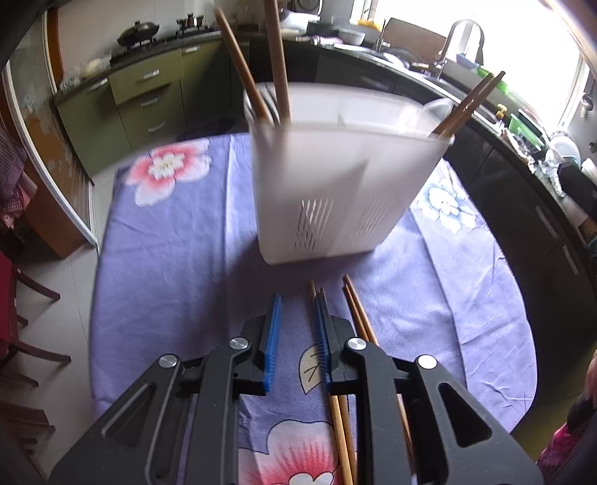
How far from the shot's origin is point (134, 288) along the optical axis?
0.20 m

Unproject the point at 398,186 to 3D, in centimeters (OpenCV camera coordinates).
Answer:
(7.8, -4.4, 15.9)

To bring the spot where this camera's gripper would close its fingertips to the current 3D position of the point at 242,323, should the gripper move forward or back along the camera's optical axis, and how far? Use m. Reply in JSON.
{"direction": "forward", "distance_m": 0.070}

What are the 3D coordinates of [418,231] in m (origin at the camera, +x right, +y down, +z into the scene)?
(0.168, -0.018, 0.283)

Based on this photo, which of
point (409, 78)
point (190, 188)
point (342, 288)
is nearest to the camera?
point (342, 288)

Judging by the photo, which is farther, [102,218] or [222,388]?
[102,218]

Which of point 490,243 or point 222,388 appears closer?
point 222,388

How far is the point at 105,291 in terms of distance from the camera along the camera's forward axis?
0.637 feet

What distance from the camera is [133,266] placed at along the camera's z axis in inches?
8.51

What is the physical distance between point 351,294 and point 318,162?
0.480ft

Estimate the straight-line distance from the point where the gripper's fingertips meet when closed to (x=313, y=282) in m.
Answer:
0.10

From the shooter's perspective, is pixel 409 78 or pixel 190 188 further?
pixel 409 78

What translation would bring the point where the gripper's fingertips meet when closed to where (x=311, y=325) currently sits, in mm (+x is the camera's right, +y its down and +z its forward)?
(15, 42, 77)

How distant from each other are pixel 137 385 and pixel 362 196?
0.17m

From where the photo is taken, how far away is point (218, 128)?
1.59 m

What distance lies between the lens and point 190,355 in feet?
0.58

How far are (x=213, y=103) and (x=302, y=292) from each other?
181.1 cm

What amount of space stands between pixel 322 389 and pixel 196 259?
0.599 ft

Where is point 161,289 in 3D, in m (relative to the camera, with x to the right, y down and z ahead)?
(-0.141, 0.047, 0.208)

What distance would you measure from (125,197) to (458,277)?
1.597ft

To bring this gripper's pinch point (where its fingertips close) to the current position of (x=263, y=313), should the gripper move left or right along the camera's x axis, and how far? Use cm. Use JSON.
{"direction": "left", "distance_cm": 3.0}

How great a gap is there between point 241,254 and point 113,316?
6.54 inches

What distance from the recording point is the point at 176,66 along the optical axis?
3.185 feet

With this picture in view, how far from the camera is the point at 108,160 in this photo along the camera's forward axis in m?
1.18

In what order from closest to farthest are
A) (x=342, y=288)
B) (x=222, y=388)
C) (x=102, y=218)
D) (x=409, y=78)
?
(x=222, y=388) → (x=342, y=288) → (x=409, y=78) → (x=102, y=218)

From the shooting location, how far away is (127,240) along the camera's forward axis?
0.23 meters

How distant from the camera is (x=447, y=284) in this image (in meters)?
0.24
